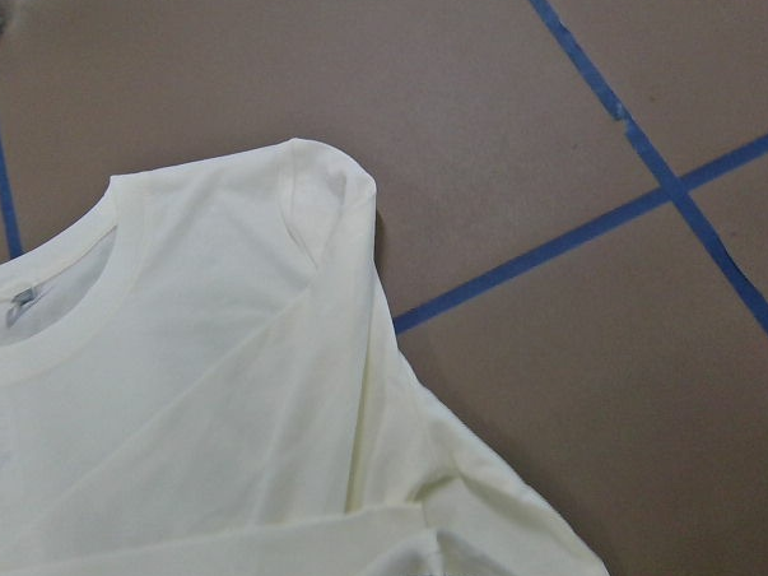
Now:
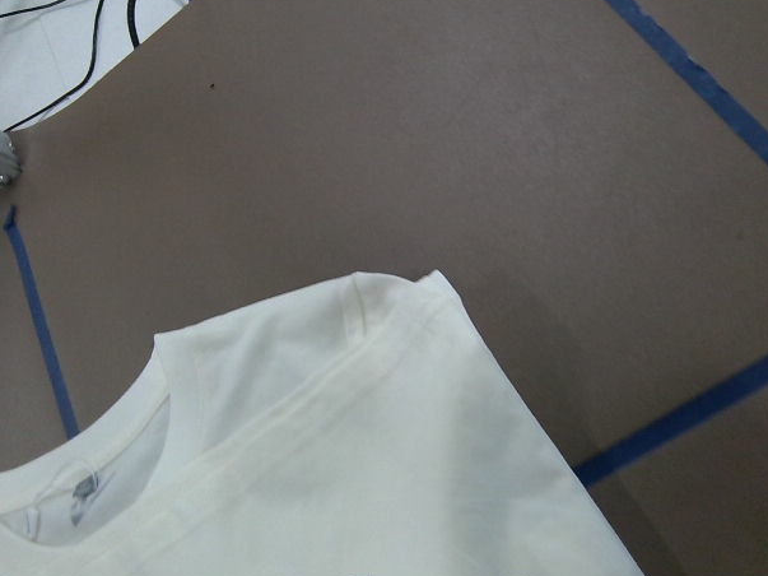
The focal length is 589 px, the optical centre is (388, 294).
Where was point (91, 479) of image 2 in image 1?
[30, 291]
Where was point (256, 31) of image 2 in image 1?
out of view
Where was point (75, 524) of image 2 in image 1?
[9, 326]
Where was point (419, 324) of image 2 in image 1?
[338, 186]
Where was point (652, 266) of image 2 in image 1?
[516, 161]
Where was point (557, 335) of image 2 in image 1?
[441, 202]
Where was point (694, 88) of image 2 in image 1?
[564, 44]
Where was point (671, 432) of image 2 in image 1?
[510, 272]
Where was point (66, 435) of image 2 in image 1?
[12, 254]
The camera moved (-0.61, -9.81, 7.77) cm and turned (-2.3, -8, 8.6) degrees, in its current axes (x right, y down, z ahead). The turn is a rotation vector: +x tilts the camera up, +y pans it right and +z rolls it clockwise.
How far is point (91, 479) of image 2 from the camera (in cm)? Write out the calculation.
In image 1: (30, 291)
Lens distortion: small
With the camera's turn undone = (30, 291) rotated by (2.3, 8, -8.6) degrees = (136, 312)
Disparity in y = 312 - 479 = -167 px
Pixels from centre = 312 - 294 = 18 px
Depth = (focal length * move down - pixels from centre * move ahead) / disparity = (589 * (-9.81) - 18 * 7.77) / (-167) = (-5778.09 - 139.86) / (-167) = -5917.95 / (-167) = 35.4 cm
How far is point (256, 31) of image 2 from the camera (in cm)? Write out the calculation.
In image 1: out of view, so can't triangulate
Depth by eye ~ 39.1 cm
